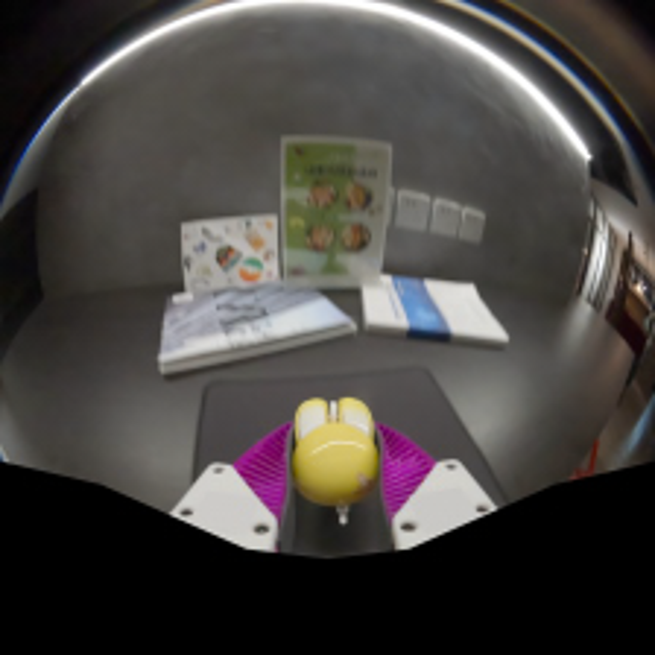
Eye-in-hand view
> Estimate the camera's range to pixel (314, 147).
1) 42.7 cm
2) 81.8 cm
1
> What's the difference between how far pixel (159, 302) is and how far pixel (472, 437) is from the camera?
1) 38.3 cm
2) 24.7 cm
2
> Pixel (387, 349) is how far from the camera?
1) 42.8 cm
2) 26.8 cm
1
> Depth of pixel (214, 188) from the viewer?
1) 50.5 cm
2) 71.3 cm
1
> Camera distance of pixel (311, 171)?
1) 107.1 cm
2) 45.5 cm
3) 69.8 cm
2
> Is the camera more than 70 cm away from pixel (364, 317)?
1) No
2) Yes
1
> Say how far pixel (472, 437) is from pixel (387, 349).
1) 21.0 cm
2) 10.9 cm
1
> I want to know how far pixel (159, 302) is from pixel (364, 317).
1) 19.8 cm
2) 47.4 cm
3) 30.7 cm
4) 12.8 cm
2
